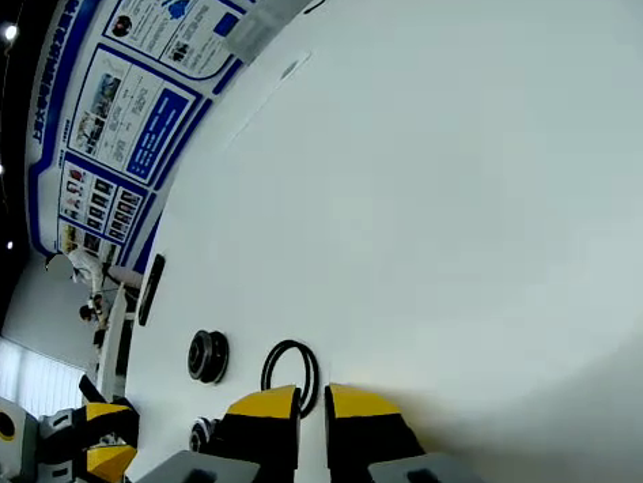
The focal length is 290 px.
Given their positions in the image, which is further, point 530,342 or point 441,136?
point 441,136

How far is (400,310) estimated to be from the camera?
114 mm

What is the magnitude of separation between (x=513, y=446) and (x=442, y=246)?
3.23 inches

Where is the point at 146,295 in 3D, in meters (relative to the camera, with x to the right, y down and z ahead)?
(-0.374, 0.114, 0.526)

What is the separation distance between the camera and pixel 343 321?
0.440 ft

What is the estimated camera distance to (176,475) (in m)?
0.04

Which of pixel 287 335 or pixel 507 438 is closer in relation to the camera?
pixel 507 438

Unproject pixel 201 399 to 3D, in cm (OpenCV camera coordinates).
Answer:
(-10.4, 13.8, 20.9)

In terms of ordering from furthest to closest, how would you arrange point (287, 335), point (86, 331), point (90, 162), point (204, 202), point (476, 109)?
point (86, 331), point (90, 162), point (204, 202), point (287, 335), point (476, 109)

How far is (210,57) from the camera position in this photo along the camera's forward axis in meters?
1.72

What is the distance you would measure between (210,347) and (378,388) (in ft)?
0.46

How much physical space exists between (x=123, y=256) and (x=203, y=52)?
2.88 meters

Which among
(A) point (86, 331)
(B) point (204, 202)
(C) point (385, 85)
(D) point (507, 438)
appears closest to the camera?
(D) point (507, 438)

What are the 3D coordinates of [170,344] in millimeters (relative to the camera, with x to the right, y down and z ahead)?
(-198, 135, 324)

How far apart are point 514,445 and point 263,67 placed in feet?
2.62

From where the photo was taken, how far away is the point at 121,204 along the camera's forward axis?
2604mm

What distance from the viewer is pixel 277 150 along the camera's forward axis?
0.937 feet

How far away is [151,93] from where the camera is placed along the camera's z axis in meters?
1.80

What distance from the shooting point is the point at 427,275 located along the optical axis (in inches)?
4.35

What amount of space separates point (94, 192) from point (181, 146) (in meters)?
1.25

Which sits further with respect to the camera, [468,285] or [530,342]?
[468,285]

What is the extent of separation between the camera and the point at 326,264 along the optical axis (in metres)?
0.16

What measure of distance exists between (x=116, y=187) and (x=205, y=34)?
181.8cm
